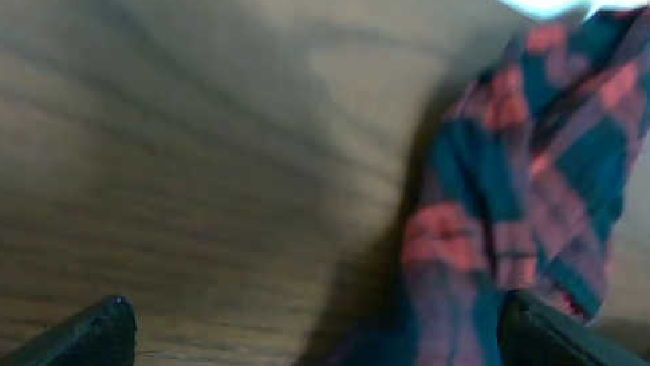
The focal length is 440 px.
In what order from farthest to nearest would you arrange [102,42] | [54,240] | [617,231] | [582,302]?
[617,231] > [582,302] > [102,42] > [54,240]

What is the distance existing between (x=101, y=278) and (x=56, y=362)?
0.06m

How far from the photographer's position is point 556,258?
20.8cm

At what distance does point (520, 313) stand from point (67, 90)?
140mm

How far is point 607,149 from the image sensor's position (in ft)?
0.70

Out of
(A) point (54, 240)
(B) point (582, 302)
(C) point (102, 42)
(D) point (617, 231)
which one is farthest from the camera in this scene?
(D) point (617, 231)

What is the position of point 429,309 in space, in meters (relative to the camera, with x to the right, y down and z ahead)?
(0.034, 0.041, 0.146)

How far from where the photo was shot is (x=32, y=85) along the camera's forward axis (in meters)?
0.13

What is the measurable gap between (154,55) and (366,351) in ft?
0.41

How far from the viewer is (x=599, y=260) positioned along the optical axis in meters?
0.22

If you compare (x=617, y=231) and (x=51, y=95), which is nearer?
(x=51, y=95)

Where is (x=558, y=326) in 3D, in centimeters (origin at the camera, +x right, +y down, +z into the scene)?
(4.0, 2.5, 7.8)

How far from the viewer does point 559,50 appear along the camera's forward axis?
0.760 feet

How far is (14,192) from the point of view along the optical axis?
0.393 feet

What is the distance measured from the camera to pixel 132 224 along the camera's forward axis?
0.439 ft

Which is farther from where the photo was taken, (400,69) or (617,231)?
(617,231)

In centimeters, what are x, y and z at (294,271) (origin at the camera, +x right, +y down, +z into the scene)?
(-1.1, 3.2, 15.8)

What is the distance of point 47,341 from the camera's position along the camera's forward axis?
0.230 ft

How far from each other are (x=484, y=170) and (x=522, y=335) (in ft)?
0.33

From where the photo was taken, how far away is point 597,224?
225 mm

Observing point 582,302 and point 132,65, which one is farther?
point 582,302

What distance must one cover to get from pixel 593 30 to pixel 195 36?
0.22 metres

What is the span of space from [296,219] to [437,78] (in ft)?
0.38
